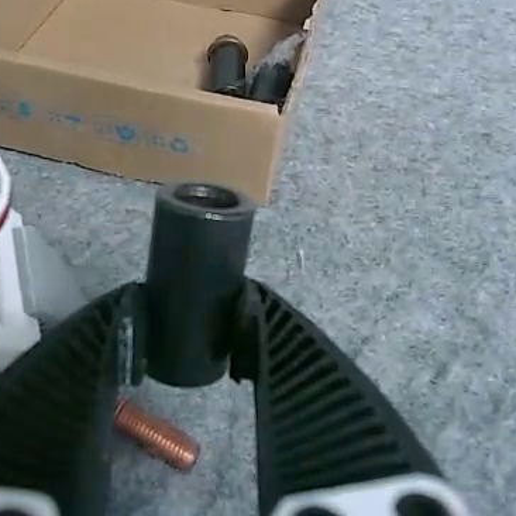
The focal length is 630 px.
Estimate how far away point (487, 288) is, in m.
0.239
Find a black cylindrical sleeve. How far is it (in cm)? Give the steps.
Position in the image: (192, 250)
Edge pixels: (146, 278), (241, 292)
Size in the image = √((241 − 146)² + (292 − 278)²) = 96 px
Physical size ≈ 1.9 cm
Distance from the camera = focal length × physical size / size in the image = 630 × 1.9 / 96 = 12.5 cm
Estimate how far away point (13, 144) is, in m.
0.278
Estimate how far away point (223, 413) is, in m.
0.201
